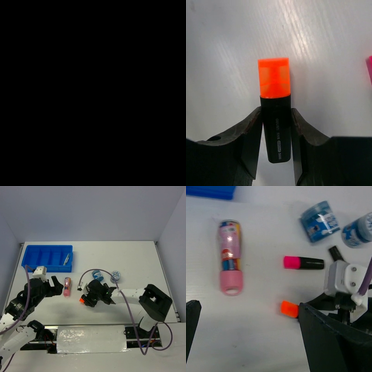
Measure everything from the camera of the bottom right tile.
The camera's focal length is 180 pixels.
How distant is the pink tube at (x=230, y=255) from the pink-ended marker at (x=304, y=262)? ~16.9 cm
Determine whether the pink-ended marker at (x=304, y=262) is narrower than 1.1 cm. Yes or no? no
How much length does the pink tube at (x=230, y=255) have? ~13.7 cm
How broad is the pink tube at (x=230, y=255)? ~3.4 cm
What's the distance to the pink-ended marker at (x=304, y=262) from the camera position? ~40.0 cm
